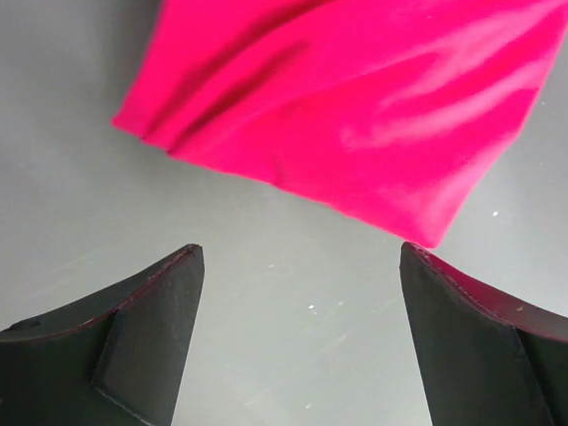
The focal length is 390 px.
In this image, the depth of the spot at (505,282) is roughly thirty-one centimetres.
Measured from the camera, the spot at (565,173) is twenty-eight centimetres away.
In camera coordinates, the spot at (219,325) has a depth of twenty-three centimetres.
The range offset of the spot at (384,58) beyond the spot at (440,338) is four centimetres.
